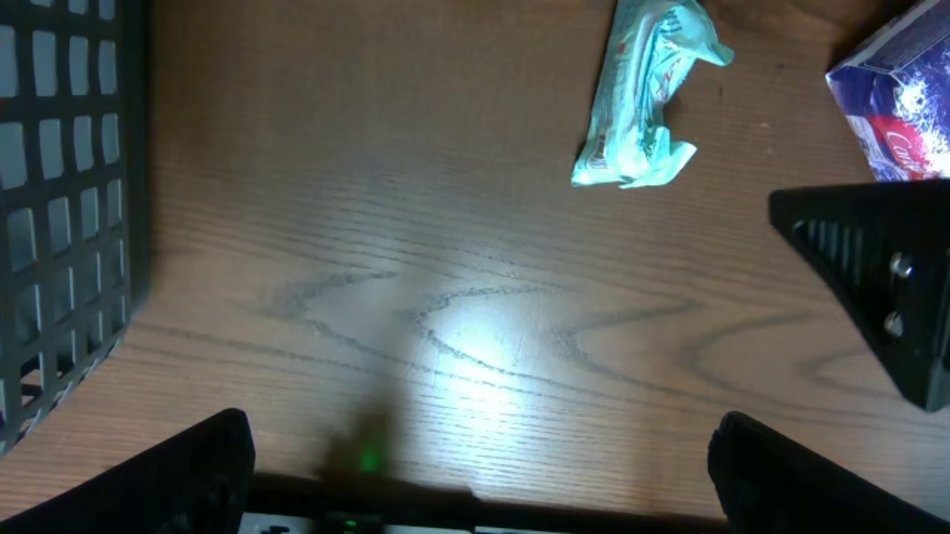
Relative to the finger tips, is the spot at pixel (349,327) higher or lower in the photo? In the photo, the spot at pixel (349,327) appears higher than the finger tips.
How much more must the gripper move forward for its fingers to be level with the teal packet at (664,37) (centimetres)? About 20.3 cm along the axis.
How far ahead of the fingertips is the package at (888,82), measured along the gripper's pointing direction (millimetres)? The package at (888,82): 206 mm.
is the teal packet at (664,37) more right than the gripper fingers yes
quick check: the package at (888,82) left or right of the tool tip The answer is right.
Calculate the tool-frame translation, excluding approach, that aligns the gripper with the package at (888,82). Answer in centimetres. The in-plane displacement from the gripper axis to the package at (888,82) amounts to 22.2 cm to the right and 4.9 cm up.
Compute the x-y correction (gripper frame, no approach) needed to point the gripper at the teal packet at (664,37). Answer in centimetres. You'd move 9.6 cm to the right and 7.0 cm up.
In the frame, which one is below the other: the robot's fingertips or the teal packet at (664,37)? In the frame, the robot's fingertips are below the teal packet at (664,37).
